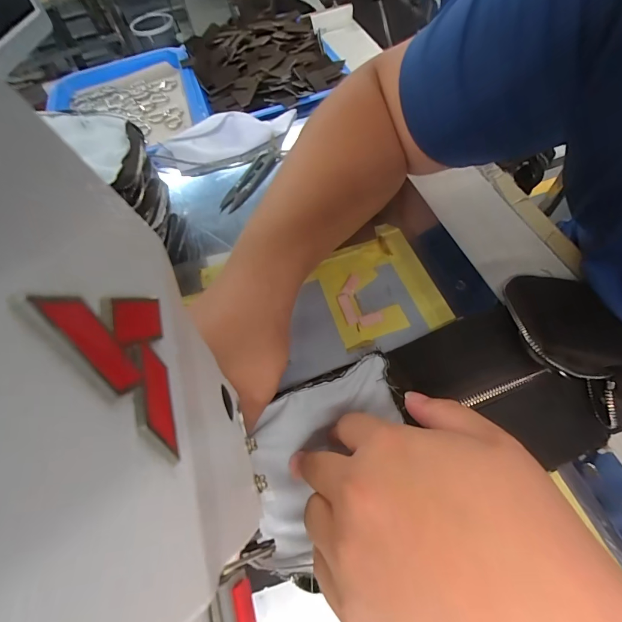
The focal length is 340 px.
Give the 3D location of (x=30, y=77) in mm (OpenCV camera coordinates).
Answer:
(-1634, -1358, 1974)

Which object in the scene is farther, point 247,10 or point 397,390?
point 247,10

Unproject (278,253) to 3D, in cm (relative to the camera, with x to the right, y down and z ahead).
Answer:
(-2.2, -3.8, 22.8)

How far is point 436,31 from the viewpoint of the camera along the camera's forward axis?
25.3 centimetres

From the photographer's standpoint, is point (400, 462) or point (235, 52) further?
point (235, 52)

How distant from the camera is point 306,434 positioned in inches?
9.58

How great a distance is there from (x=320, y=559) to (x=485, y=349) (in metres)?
0.18

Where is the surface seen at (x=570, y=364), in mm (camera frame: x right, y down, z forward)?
(177, 37, 232)

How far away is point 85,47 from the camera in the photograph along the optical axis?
81.40 inches

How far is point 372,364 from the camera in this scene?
0.25 metres

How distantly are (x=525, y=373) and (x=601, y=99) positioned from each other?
178 mm

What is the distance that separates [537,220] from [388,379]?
0.27 m

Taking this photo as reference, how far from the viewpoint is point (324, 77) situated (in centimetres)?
47.5

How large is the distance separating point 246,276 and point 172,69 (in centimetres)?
55.4

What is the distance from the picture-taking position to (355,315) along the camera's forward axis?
299mm

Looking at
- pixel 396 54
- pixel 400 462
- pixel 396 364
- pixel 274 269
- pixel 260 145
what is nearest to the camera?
pixel 400 462

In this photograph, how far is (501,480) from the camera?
0.13m

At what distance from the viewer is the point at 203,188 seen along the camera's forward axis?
402mm

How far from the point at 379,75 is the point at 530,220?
0.22 metres

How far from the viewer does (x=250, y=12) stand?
682 millimetres

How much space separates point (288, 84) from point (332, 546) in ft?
1.73

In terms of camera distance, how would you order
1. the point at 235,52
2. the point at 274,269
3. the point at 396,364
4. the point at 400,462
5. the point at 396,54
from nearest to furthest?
the point at 400,462
the point at 274,269
the point at 396,364
the point at 396,54
the point at 235,52
